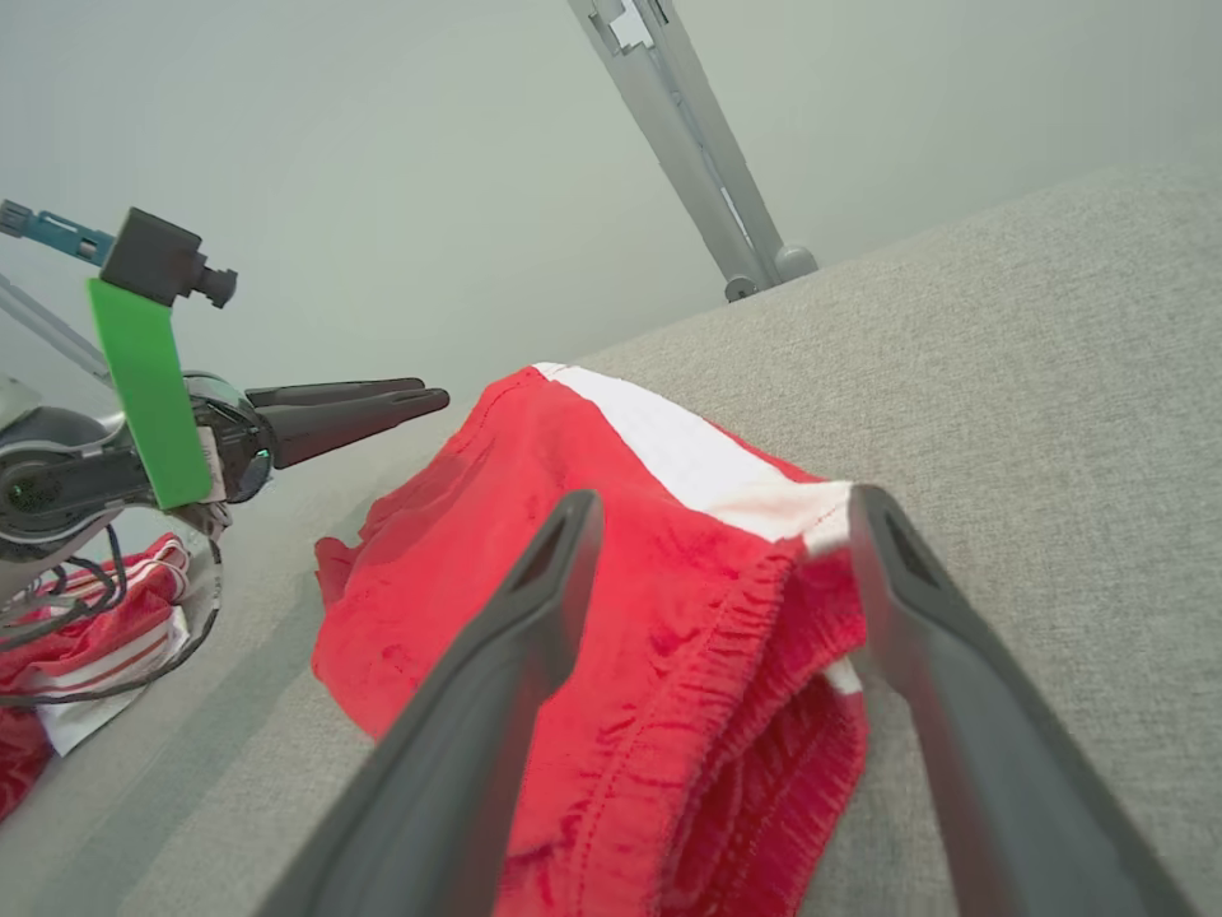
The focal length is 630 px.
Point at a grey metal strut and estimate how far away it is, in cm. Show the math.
Position in the image: (703, 166)
Opposite edges: (655, 155), (724, 117)
Size in pixels = √((724 − 655)² + (155 − 117)²) = 79 px
Actual size ≈ 6.6 cm
Depth = focal length × actual size / size in pixels = 630 × 6.6 / 79 = 52.6 cm
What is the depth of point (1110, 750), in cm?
12.9
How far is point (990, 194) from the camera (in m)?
0.529
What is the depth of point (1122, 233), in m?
0.227
